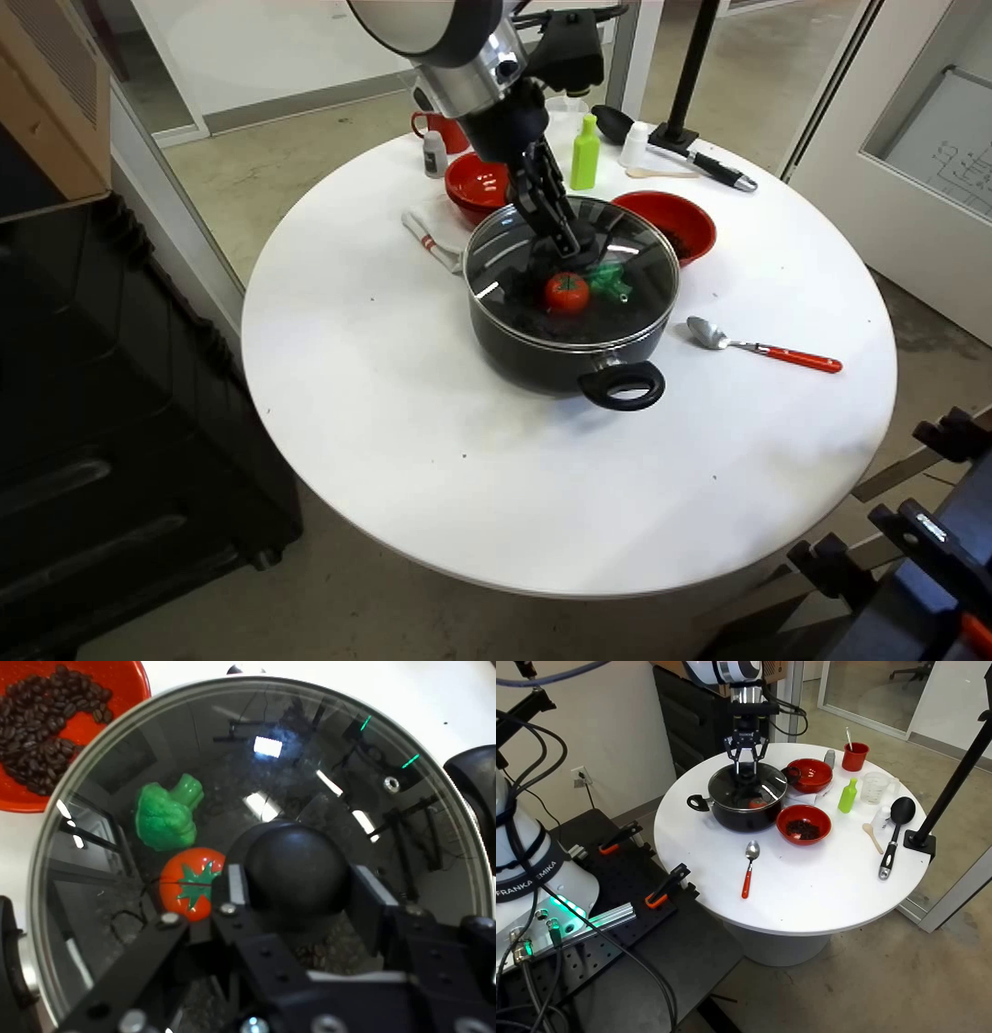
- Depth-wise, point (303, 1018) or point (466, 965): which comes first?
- Point (303, 1018)
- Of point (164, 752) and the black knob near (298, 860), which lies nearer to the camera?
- The black knob near (298, 860)
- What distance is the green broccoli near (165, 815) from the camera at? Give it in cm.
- 26.1 cm
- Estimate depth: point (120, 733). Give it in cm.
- 21.0 cm
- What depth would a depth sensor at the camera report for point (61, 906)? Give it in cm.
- 19.2 cm
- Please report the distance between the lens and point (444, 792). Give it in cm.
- 22.7 cm
